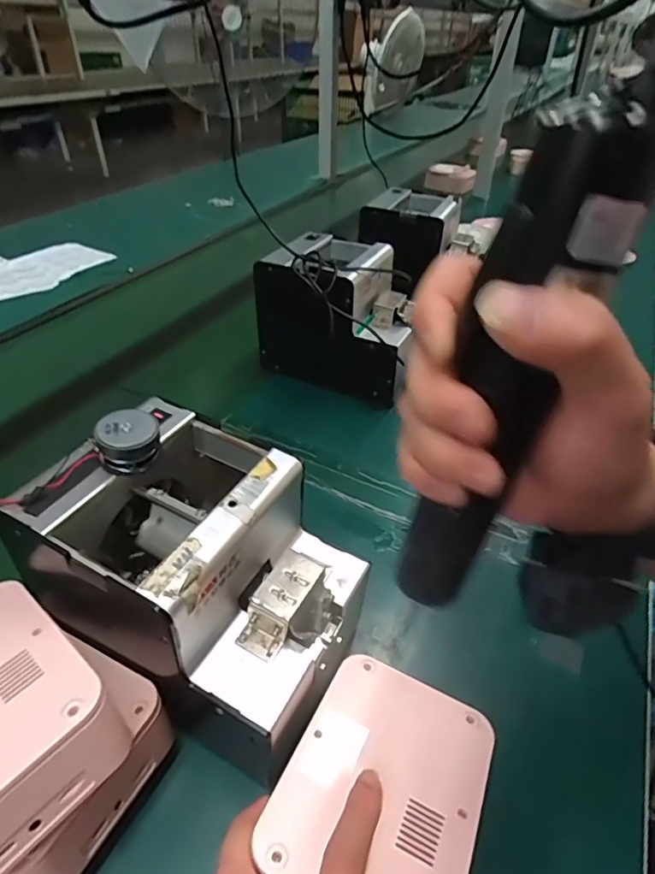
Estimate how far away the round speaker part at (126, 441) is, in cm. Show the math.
Endpoints: (92, 441), (160, 441)
Physical size: about 4.0 cm
Size in the image = 160 - 92 = 68 px
Focal length: about 520 px
Depth = focal length * physical size / size in the image = 520 * 4.0 / 68 = 30.6 cm
